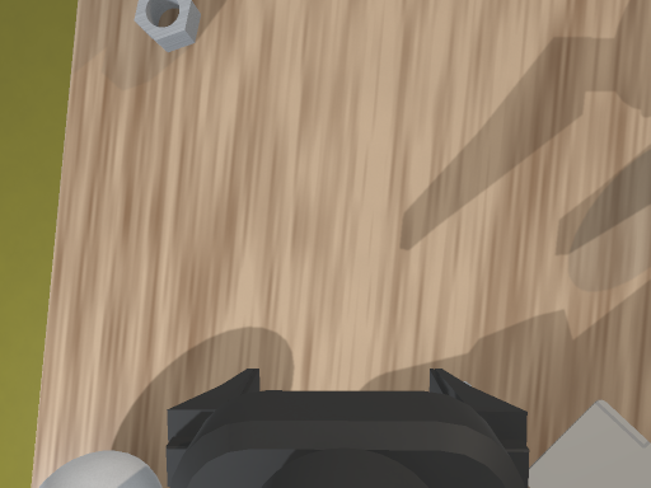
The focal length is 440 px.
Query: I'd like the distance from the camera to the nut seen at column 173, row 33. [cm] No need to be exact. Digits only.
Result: 21
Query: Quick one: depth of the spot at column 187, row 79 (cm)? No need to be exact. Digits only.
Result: 22
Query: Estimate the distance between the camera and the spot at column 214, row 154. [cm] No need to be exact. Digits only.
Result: 22
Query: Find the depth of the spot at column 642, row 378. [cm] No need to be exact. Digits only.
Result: 21
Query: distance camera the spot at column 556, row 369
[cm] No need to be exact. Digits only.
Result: 21
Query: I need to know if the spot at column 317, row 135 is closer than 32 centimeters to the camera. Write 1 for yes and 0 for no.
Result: 1
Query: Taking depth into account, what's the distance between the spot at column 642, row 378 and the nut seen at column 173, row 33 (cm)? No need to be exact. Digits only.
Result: 28
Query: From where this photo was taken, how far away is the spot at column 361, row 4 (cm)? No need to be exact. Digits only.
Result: 22
